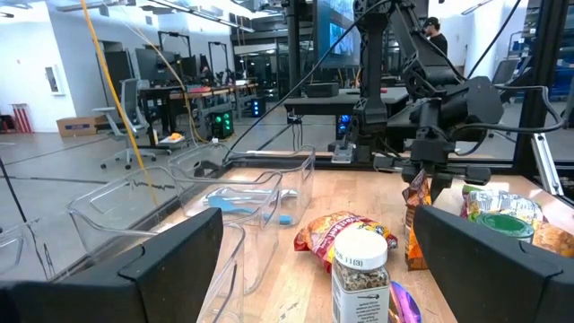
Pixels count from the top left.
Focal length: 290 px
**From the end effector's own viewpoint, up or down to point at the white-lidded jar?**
Head down to aim at the white-lidded jar.

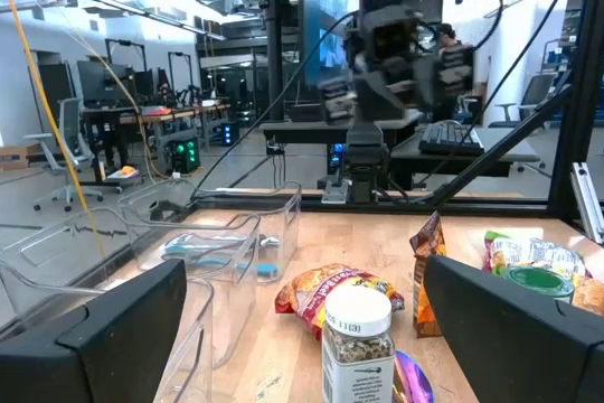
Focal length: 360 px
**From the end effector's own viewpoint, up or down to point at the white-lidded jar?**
Head down to aim at the white-lidded jar.

